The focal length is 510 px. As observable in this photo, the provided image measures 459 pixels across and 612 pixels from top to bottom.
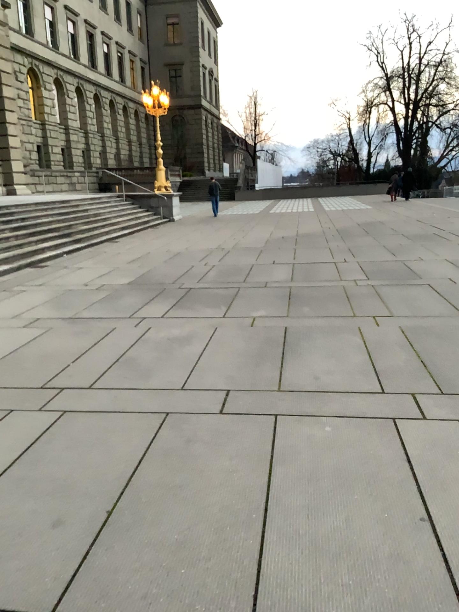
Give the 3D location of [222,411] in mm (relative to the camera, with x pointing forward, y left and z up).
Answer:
(3490, 42, -765)

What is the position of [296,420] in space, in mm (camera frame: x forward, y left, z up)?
(3301, -439, -786)

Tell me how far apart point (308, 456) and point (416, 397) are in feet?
3.66

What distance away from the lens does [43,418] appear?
11.5ft

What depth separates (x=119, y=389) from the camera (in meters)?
3.93

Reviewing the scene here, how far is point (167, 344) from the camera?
498cm

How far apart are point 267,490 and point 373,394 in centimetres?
138

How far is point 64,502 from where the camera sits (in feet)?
8.36

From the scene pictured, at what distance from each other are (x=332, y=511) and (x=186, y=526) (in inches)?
26.7

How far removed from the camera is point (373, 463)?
2.76 meters

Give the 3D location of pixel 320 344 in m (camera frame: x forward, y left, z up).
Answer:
(4.79, -0.86, -0.42)

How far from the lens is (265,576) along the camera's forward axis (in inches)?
79.4

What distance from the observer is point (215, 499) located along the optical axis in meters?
2.51

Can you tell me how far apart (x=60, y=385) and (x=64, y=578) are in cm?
218

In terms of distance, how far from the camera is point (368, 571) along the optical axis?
79.1 inches

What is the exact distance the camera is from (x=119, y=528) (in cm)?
233

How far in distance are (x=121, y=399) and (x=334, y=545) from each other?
204 centimetres
